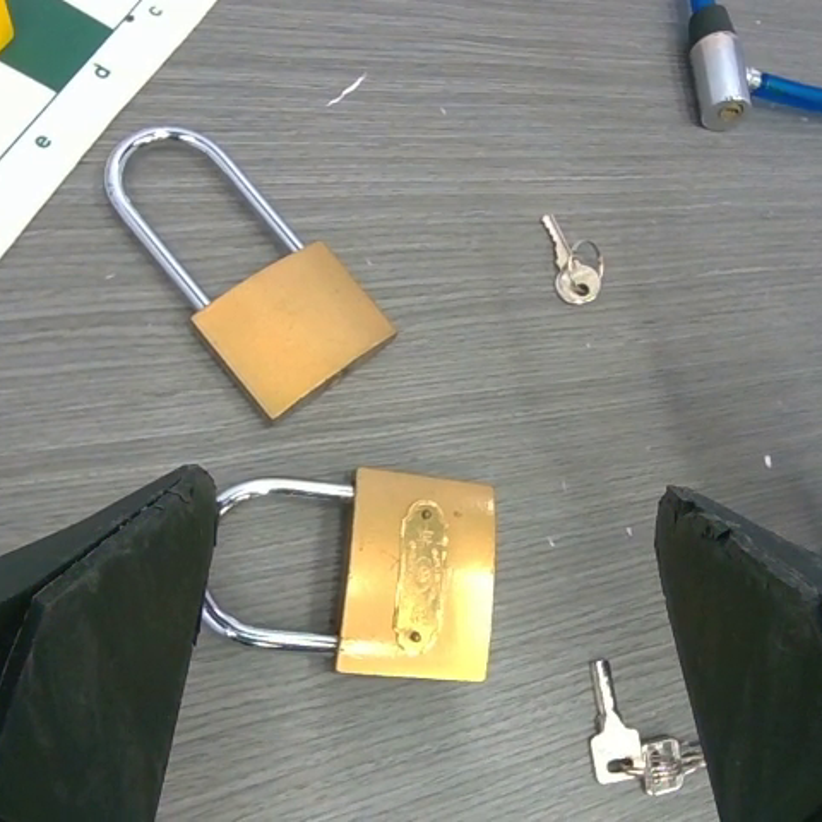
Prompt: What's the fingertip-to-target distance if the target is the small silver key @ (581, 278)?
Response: 19.3cm

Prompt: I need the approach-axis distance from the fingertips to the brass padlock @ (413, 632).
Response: 1.5cm

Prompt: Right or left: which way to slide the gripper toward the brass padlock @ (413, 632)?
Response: left

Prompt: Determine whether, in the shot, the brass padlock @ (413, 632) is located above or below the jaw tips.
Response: below

